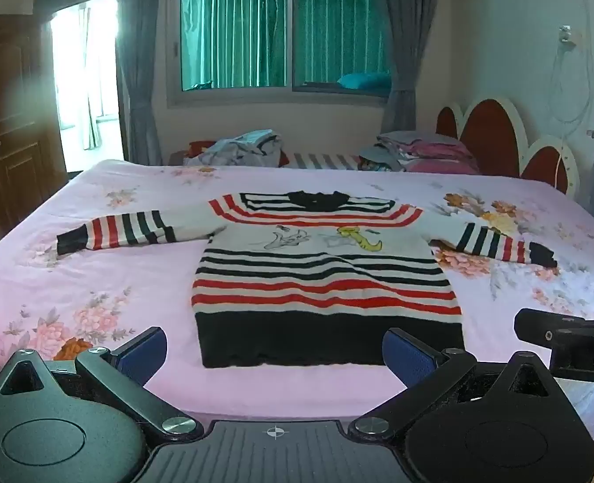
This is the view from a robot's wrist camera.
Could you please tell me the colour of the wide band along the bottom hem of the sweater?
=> Black or very dark
From this vantage point, how far off is the sweater at x=320, y=282 (m)?
=> ~0.52 metres
Distance of the point at x=48, y=131 from the lens (m)?
=> ~2.02 metres
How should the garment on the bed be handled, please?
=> Grip the fabric gently and lift it slowly so that the knit doesn't stretch or snag.
I'm checking: the pink bed at x=34, y=299 further than 0.61 metres from the camera?
=> no
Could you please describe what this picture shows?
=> A striped long-sleeved sweater is laid out flat on a bed with a floral sheet, in a bedroom with a curtained window, and a gripper is visible in the foreground.
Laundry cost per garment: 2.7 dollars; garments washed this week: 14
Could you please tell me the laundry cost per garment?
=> 2.7 dollars
